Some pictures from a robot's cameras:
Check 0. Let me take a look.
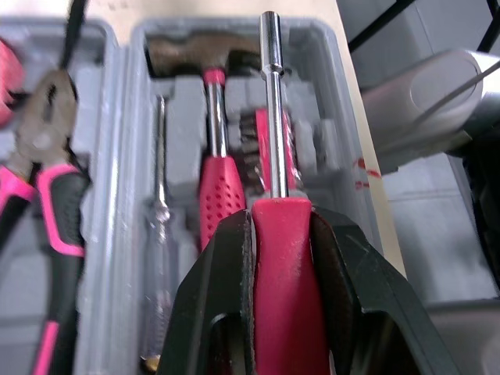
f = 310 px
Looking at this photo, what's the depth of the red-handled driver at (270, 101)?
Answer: 10.6 centimetres
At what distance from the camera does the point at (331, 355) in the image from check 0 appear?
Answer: 7.2 centimetres
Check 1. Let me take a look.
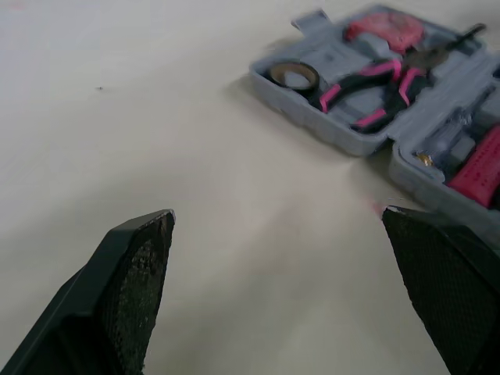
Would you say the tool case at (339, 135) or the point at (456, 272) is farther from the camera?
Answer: The tool case at (339, 135)
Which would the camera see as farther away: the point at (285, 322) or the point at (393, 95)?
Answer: The point at (393, 95)
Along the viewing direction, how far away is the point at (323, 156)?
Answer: 20.1 centimetres
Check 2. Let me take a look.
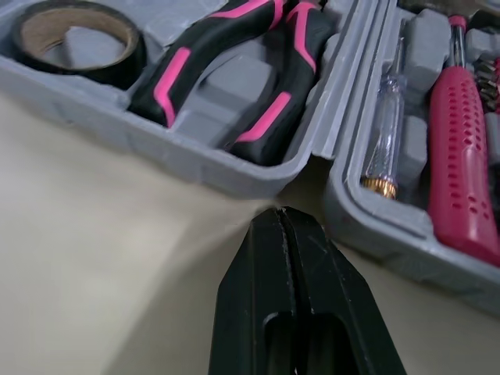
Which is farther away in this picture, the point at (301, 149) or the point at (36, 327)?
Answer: The point at (301, 149)
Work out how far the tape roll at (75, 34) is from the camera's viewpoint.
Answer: 10.7 centimetres
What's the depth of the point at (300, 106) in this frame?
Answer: 10.9 centimetres
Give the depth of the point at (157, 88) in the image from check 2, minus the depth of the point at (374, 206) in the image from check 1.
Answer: -8.5 centimetres
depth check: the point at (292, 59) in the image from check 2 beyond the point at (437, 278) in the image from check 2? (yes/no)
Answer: Yes
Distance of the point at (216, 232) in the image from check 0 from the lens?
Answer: 7.8 centimetres
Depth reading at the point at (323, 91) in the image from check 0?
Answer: 17.7 centimetres
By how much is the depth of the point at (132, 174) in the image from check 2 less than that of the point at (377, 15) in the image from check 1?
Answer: 21.4 centimetres
